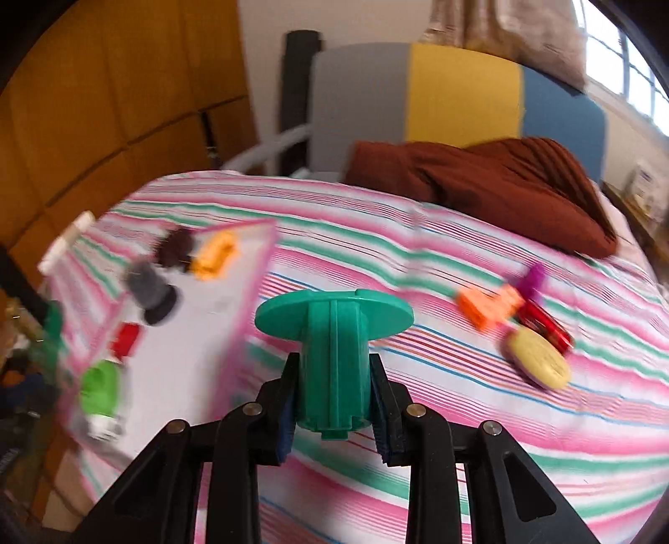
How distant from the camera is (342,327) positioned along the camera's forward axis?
9.5 centimetres

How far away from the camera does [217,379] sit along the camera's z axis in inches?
7.28

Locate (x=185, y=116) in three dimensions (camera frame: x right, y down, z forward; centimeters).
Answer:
(-63.1, -75.2, 77.0)

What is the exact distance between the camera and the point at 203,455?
0.060 m

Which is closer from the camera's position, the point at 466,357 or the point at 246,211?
the point at 466,357

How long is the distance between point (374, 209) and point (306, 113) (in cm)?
83.6

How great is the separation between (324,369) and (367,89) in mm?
923

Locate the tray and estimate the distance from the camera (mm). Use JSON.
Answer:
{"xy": [201, 335], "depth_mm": 217}

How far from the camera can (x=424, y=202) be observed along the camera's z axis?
362 millimetres

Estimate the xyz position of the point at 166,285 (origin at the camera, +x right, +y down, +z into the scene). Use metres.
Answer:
(-0.185, -0.008, 0.243)

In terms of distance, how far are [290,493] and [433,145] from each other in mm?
644

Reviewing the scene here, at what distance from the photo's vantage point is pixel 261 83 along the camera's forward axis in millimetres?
991

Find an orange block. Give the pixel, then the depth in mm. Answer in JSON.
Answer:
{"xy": [487, 308], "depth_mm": 194}

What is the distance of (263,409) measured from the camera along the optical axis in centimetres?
7.4

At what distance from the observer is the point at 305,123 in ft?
2.945

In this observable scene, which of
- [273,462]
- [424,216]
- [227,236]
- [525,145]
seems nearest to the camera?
[273,462]

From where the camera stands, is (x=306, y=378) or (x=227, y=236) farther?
(x=227, y=236)

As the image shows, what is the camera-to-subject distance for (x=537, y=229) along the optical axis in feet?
0.892

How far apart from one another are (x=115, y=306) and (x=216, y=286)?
140mm
